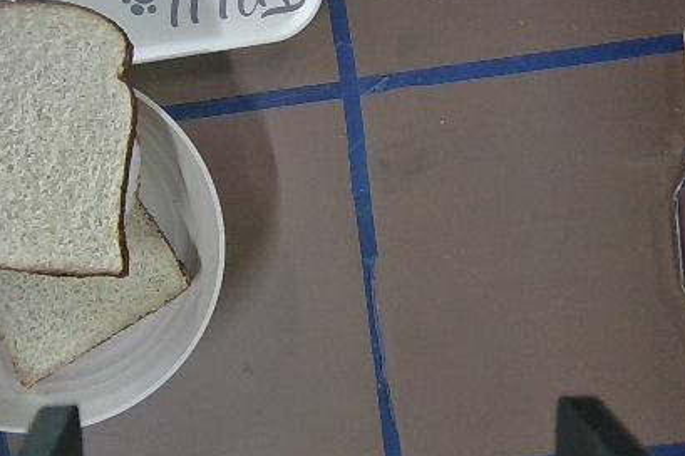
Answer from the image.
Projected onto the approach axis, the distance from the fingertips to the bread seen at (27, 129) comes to 0.224 metres.
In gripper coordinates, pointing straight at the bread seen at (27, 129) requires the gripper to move up.
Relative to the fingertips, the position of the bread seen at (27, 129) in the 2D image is higher.
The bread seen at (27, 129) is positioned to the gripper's left.
